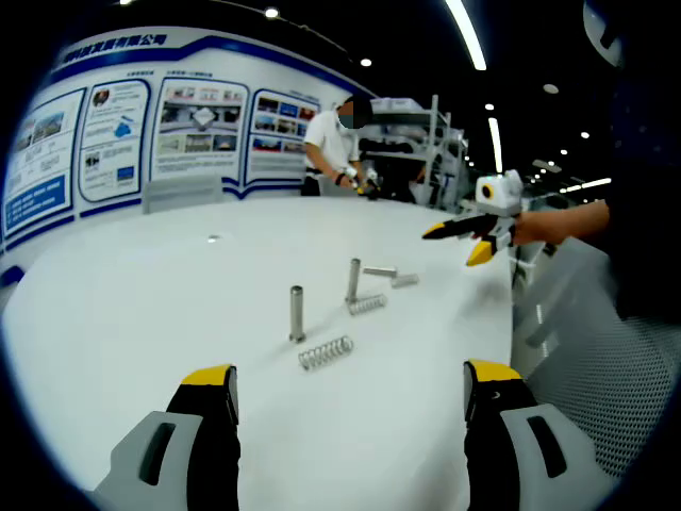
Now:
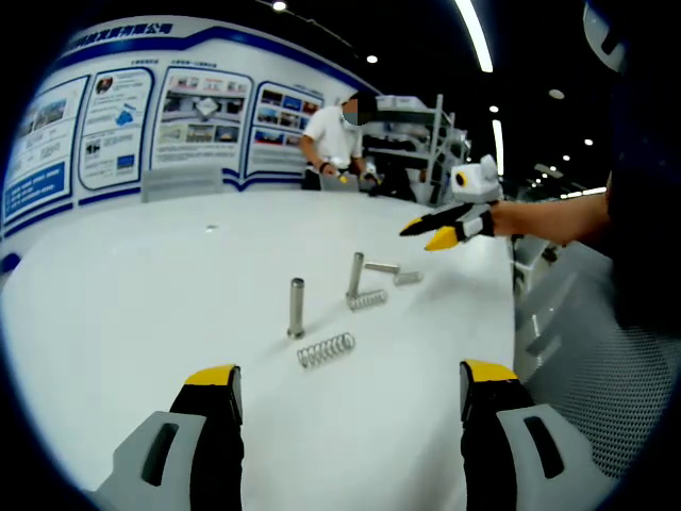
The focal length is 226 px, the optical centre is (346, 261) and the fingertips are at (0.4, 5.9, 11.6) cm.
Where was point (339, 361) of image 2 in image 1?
[339, 363]
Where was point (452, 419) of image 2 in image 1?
[455, 419]
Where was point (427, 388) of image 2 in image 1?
[424, 387]
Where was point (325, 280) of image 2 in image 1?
[323, 286]
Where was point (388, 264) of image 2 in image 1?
[386, 268]
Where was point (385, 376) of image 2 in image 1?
[383, 376]
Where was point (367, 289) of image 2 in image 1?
[366, 293]
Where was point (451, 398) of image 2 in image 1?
[453, 398]
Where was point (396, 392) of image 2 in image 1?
[393, 391]
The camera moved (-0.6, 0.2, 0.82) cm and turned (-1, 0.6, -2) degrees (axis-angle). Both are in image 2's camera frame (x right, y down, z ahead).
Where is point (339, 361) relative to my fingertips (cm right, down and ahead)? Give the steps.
Match in image 1: (339, 363)
Lens distortion: small
With the camera's turn undone = (339, 363) rotated by (1, -0.6, 2) degrees = (333, 358)
Parallax in x = 333 - 339 = -6 px, too small to triangulate
Depth by eye ≈ 18.2 cm
Right of the camera ≈ -0.6 cm
Down from the camera ≈ 8.7 cm
From the fingertips = (right, down, depth) - fingertips = (-0.6, 8.7, 18.2) - (0.4, 5.9, 11.6) = (-1.0, 2.8, 6.6) cm
Would closing now pinch that exact spot? no
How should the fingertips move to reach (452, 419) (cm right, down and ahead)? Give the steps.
Match in image 1: (455, 419)
Lens distortion: too large to triangulate
Depth by eye ≈ 12.9 cm
Right of the camera ≈ 8.2 cm
Down from the camera ≈ 12.3 cm
From the fingertips = (right, down, depth) - fingertips = (8.2, 12.3, 12.9) - (0.4, 5.9, 11.6) = (7.8, 6.4, 1.3) cm
Would closing now pinch that exact spot? no
